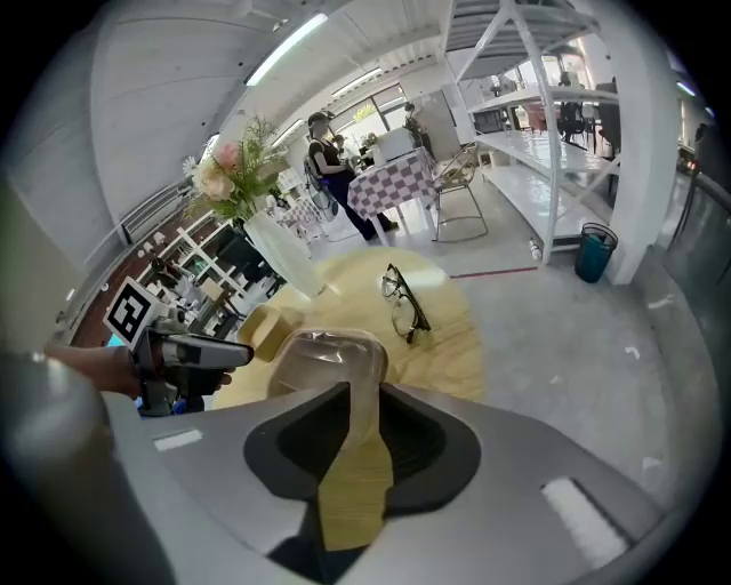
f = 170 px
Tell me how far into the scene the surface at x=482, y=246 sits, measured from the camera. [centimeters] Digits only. 119.4
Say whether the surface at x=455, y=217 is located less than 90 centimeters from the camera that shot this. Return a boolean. false
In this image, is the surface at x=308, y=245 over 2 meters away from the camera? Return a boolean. true
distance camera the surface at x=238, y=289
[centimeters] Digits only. 326.7
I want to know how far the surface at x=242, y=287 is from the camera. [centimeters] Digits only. 347.4
